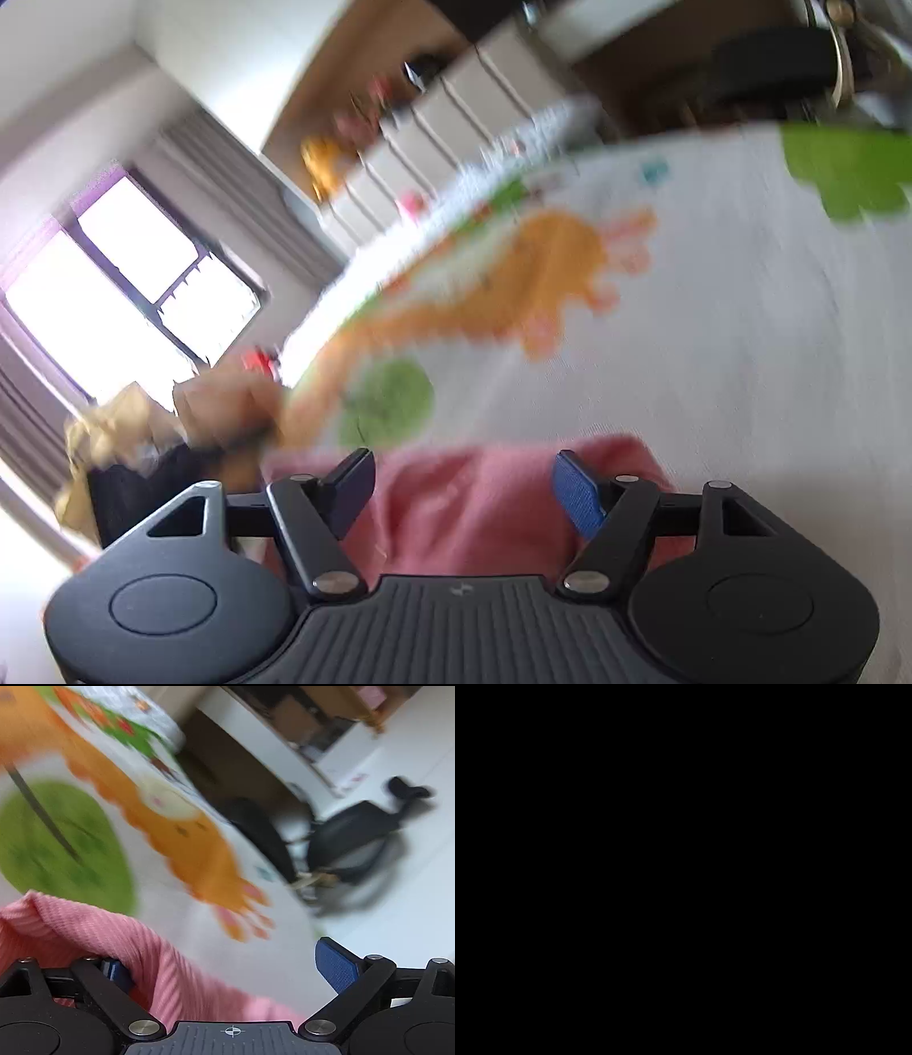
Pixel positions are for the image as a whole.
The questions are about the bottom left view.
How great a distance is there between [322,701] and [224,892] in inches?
69.80

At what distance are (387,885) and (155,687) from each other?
125.5cm

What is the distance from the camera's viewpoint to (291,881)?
43.01 inches

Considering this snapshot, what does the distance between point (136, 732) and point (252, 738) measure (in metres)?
0.85

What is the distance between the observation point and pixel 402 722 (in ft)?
4.58

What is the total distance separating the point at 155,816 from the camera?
13.82 inches

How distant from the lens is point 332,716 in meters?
1.70

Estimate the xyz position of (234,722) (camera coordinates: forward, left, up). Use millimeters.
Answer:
(1296, -27, 702)

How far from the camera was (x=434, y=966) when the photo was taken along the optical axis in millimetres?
80

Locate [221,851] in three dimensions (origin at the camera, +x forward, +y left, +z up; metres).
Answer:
(0.459, 0.009, 0.028)

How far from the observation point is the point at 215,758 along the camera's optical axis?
1753mm

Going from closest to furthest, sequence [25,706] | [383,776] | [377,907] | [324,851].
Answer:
[25,706] → [377,907] → [324,851] → [383,776]

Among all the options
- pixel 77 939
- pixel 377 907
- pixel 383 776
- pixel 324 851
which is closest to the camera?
pixel 77 939

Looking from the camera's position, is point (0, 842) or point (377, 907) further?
point (377, 907)

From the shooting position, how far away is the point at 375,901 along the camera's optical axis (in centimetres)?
103.5

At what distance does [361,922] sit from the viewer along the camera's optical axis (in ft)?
3.41

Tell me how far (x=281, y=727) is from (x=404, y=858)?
1169 millimetres

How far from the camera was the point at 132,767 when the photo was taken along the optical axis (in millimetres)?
365

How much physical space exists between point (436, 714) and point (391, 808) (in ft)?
2.33

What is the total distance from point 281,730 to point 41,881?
1856mm

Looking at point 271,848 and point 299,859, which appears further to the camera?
point 299,859

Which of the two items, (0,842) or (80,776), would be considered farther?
(80,776)

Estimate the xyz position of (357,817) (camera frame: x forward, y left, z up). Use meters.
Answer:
(1.189, -0.560, 0.231)
